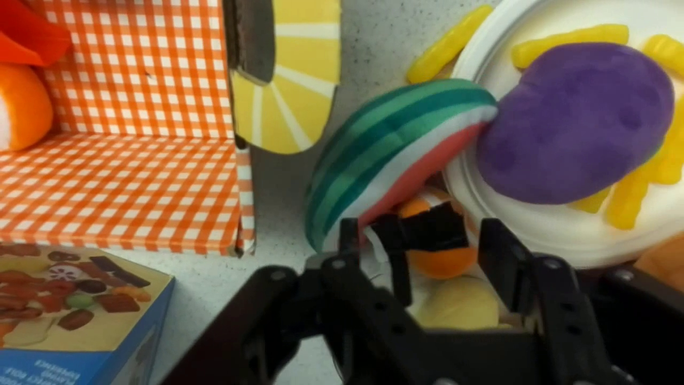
**Question:** How wide should I open the fingers to get around the watermelon plushie seen at 412,129, in centimeters?
**Answer:** 5.0

**Question:** How long is the watermelon plushie seen at 412,129 at its longest point, in centimeters?
**Answer:** 11.0

**Question:** Check which of the plate seen at 561,231 and the watermelon plushie seen at 412,129 is farther from the camera.
**Answer:** plate

**Question:** Find the distance between the orange toy seen at 442,265 and the purple toy seen at 580,126. [centimeters]
**Answer:** 9.6

